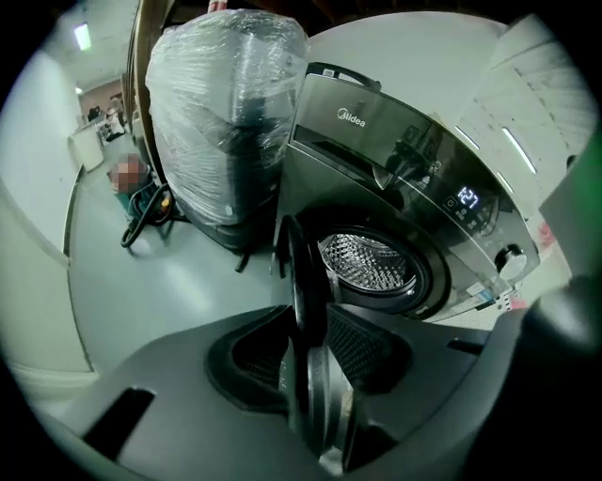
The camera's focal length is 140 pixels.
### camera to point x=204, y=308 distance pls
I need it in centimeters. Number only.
63.3

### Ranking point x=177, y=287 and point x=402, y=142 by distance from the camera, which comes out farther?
point x=177, y=287

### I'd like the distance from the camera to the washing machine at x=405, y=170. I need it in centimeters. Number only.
16.5

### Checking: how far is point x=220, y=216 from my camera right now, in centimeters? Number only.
60.8

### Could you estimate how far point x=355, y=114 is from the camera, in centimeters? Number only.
16.0

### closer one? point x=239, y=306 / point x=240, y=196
point x=240, y=196

